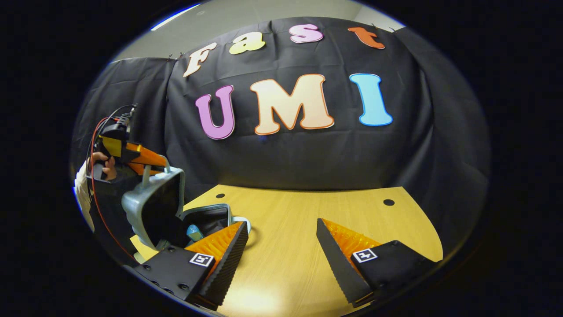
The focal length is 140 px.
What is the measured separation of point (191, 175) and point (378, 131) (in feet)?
4.001

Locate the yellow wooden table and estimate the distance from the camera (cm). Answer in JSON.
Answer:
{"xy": [290, 207], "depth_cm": 61.1}

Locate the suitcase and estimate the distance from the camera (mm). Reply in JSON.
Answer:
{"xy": [211, 215], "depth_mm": 508}

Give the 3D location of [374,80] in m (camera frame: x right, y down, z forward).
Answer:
(0.468, -0.473, 0.483)

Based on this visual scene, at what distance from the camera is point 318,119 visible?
0.604 meters

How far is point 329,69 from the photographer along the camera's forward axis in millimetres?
547

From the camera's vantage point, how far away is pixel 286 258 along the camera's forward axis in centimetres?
33.8

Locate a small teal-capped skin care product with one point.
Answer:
[193,231]

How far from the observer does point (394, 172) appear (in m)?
0.569

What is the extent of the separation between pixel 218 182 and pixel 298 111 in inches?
27.59

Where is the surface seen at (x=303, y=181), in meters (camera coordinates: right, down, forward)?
(0.108, 0.108, 0.710)

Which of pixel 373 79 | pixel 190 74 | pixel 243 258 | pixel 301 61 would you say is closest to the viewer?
pixel 243 258

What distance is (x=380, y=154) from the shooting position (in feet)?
1.849

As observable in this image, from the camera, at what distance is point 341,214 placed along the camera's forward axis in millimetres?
504

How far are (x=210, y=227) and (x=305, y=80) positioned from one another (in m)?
0.869

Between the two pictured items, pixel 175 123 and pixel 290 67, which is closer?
pixel 290 67

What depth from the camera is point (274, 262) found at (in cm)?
32.3

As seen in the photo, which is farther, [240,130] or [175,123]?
[175,123]

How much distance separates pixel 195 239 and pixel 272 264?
0.289 m

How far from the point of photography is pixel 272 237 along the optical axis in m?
0.437
